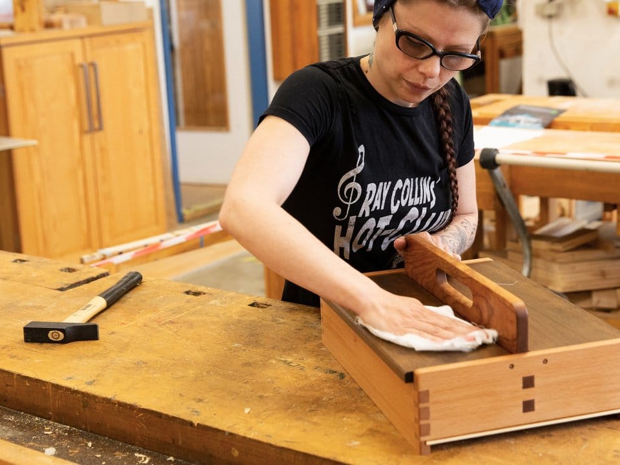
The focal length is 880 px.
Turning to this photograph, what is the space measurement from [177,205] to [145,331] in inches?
184

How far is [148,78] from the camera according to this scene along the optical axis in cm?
527

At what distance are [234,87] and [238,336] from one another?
18.0 ft

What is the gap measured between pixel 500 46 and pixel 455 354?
6.81 meters

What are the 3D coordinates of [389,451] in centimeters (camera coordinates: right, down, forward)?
(10, 28, 112)

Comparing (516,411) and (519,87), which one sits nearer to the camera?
(516,411)

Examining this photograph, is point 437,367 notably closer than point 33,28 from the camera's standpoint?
Yes

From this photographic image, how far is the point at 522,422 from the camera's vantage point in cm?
114

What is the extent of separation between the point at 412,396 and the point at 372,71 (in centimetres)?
72

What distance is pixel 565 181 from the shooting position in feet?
10.5

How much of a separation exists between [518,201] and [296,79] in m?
2.79

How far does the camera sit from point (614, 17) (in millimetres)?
6442

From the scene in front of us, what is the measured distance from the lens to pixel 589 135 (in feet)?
10.9

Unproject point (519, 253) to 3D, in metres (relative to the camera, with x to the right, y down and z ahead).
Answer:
(0.87, 0.09, 3.59)

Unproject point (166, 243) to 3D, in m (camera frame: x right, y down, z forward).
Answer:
(-0.54, 0.04, 3.32)

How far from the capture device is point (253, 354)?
1.46 m

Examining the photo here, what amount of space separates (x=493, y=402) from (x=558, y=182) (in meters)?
2.25

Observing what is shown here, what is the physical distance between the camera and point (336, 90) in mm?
1570

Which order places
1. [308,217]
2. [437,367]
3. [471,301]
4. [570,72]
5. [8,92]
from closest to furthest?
[437,367] < [471,301] < [308,217] < [8,92] < [570,72]

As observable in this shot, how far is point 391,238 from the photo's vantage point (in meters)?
1.69

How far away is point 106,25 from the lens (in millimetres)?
4970

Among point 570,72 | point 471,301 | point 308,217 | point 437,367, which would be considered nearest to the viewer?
point 437,367

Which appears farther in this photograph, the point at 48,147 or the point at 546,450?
the point at 48,147
